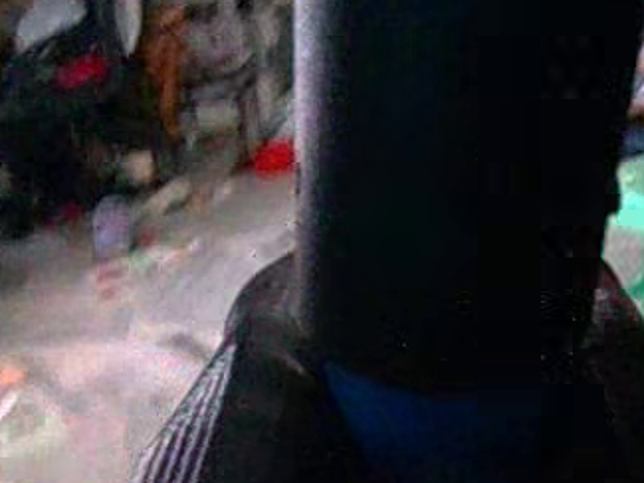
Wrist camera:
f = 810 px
Query: Depth to the spot at pixel (569, 474), please. Measure in cm. Digits only.
Result: 6.4
Query: What's the range from the camera to the spot at pixel (226, 353) in cm? Digits only.
Result: 6.7
Query: From this vantage point, how far off is the spot at pixel (504, 476) in cm? Digits only.
Result: 6.6
Query: What is the depth value of the spot at pixel (264, 426) in cm? Digits only.
Result: 6.1
Query: Distance of the spot at pixel (222, 357) from the lens in cm? Digits only.
Result: 6.8
Query: What's the distance to the spot at pixel (595, 357) from the camera position in cm? Digits only.
Result: 6.5
Query: Need depth of the spot at pixel (448, 448) from the camera. Measure in cm. Digits only.
Result: 6.4
